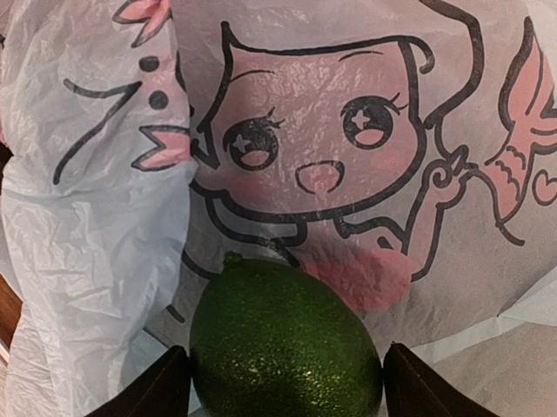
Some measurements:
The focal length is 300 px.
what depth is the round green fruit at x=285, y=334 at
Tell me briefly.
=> Around 77 millimeters.
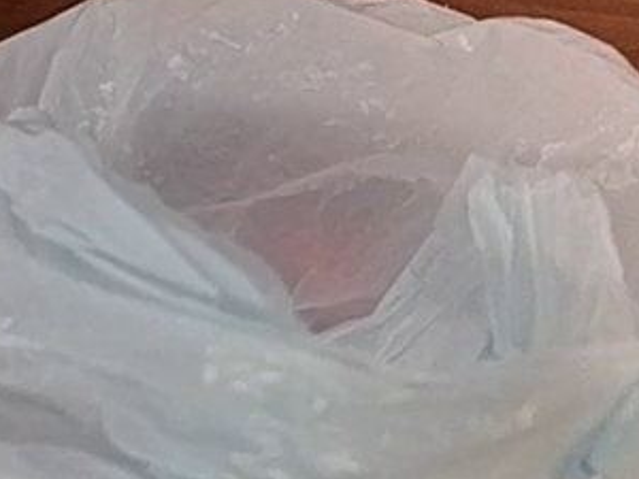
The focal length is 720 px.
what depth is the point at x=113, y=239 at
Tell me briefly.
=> Around 147 millimeters.
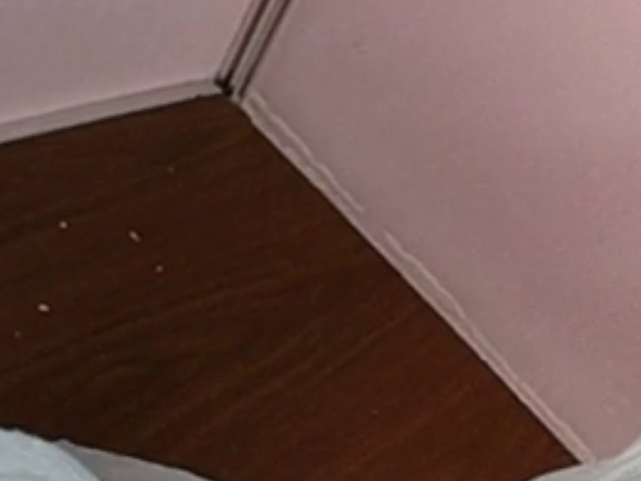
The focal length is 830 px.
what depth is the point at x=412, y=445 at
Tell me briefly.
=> Around 629 millimeters.
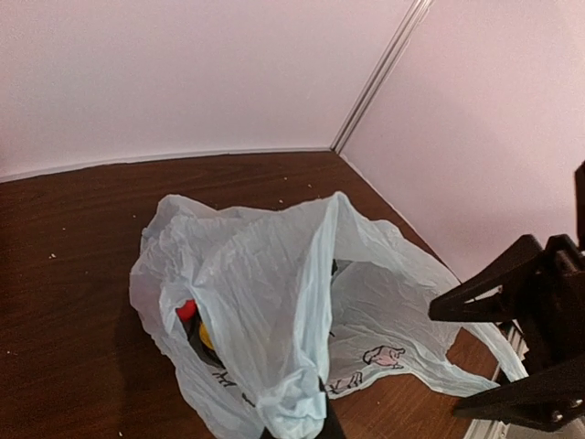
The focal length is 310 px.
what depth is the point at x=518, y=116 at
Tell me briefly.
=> Around 559 millimeters.
